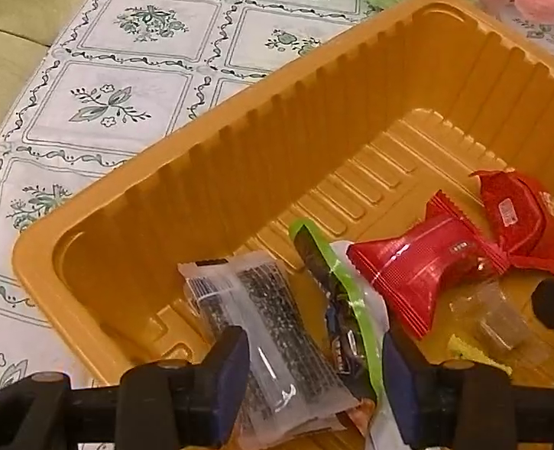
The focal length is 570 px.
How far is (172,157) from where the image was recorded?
21.6 cm

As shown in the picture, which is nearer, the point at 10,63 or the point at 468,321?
the point at 468,321

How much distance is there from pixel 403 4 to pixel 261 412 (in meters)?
0.22

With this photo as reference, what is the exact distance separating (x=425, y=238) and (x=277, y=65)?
0.17 m

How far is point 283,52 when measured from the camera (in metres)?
0.36

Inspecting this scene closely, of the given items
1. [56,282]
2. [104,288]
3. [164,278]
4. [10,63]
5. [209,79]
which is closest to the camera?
[56,282]

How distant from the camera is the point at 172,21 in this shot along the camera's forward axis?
373 mm

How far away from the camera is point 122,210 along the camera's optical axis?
208 mm

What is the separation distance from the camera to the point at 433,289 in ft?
0.76

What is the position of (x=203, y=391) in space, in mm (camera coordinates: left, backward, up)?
(14, -101, -31)

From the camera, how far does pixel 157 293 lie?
24.2 cm

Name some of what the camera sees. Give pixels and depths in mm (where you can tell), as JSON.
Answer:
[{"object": "orange plastic tray", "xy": [256, 114], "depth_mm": 237}, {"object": "small clear-wrapped brown candy", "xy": [497, 325]}, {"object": "green-edged pack", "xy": [348, 321], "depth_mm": 220}]

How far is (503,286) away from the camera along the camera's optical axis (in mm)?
266

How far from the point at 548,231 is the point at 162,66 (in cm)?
24.5

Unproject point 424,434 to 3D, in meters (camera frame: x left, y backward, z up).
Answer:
(-0.026, -0.097, -0.039)

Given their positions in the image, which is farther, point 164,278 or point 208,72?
point 208,72

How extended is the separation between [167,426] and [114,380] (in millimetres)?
91

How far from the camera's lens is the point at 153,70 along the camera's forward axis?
33.8 cm
